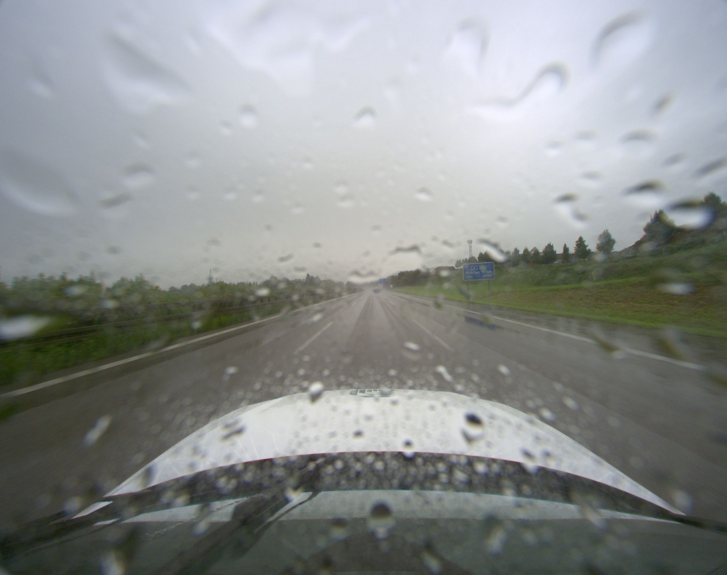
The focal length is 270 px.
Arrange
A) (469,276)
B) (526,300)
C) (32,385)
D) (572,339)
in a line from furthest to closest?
(469,276) > (526,300) > (572,339) > (32,385)

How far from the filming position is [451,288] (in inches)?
1250

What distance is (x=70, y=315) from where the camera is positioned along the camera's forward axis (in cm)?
621

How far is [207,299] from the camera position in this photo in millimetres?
11685

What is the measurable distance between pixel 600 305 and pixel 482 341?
12.8 metres

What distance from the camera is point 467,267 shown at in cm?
3116

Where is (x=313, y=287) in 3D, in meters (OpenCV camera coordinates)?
(-6.55, 0.13, 32.34)

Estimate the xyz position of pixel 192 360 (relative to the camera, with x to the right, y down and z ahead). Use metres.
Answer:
(-3.95, 1.64, 6.11)

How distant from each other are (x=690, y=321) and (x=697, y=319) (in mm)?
342

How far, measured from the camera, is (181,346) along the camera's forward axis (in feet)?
25.0

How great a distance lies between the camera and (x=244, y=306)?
14379mm

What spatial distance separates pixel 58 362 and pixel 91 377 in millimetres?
790

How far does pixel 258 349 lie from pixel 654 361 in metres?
8.42

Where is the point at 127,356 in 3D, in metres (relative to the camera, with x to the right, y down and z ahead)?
(-6.10, 1.75, 6.88)

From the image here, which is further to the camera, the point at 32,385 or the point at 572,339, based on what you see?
the point at 572,339

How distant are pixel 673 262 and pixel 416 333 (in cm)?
4065

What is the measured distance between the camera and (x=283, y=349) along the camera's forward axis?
22.7 ft

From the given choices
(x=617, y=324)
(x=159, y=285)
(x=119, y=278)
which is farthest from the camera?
(x=617, y=324)

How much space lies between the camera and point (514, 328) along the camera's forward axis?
2969 centimetres

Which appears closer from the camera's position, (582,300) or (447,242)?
(582,300)

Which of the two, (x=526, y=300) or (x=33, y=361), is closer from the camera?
(x=33, y=361)

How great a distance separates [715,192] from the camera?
32264 millimetres

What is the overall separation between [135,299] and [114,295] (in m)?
0.45
